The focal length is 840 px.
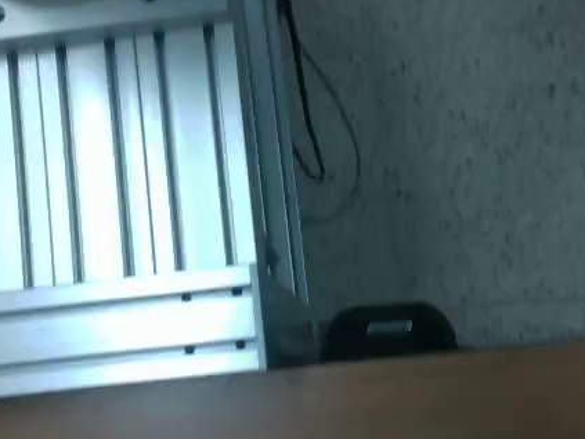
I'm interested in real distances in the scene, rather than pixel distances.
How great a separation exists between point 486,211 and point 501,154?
90mm

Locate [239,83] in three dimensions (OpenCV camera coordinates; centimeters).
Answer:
(-3.1, -8.0, 50.1)

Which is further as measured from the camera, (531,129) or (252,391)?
(531,129)

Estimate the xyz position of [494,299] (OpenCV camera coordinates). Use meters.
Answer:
(0.299, 0.119, 1.270)

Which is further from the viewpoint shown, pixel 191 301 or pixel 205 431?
pixel 205 431

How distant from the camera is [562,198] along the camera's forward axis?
1.29 metres

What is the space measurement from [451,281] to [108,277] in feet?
2.83

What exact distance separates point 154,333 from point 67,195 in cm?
9.8

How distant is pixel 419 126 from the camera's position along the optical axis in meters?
1.31

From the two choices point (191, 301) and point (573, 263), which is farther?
point (573, 263)

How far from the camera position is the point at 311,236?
1299mm

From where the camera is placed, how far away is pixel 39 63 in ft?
1.68

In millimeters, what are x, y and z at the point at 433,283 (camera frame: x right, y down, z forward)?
(211, 96, 1278)

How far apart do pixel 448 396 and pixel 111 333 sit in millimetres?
208

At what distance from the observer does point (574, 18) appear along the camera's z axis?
1324mm

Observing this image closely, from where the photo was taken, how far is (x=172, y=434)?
1.732ft

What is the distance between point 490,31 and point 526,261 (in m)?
0.36

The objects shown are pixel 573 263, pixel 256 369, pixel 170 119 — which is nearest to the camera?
pixel 256 369

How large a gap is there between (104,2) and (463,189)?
886mm

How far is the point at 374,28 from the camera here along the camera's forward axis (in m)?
1.34

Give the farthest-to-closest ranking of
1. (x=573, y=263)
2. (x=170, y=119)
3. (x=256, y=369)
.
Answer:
(x=573, y=263) → (x=170, y=119) → (x=256, y=369)

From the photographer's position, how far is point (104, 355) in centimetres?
48.1

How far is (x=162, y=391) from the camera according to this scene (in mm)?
532
